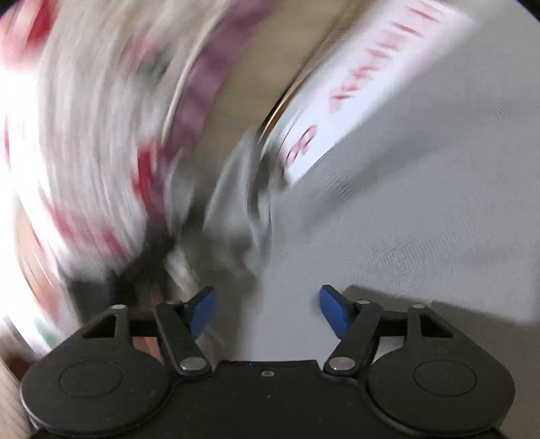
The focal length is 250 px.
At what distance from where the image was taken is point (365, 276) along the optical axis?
14.8 cm

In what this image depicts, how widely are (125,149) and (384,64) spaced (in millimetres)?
375

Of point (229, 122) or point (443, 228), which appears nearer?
point (443, 228)

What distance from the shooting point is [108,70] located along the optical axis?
0.726 ft

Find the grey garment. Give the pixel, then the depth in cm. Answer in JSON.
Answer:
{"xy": [405, 236], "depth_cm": 12.6}

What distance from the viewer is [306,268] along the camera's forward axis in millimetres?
205

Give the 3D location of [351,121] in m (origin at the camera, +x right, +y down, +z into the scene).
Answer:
(0.073, -0.096, 0.190)

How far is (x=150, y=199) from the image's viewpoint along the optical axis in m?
0.437

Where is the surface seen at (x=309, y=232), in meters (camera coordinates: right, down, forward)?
(0.037, -0.001, 0.211)

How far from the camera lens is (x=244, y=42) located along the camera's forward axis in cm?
22.8

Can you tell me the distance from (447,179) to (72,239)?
2.689ft

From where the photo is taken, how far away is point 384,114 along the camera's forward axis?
15.5 cm

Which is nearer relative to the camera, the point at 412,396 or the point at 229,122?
the point at 412,396

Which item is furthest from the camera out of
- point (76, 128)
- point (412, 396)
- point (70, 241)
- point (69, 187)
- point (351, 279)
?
point (70, 241)

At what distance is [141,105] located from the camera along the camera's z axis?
0.281 meters

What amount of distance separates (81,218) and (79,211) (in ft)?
0.077

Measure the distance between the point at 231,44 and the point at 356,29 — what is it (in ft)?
0.471

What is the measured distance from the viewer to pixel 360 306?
0.303ft
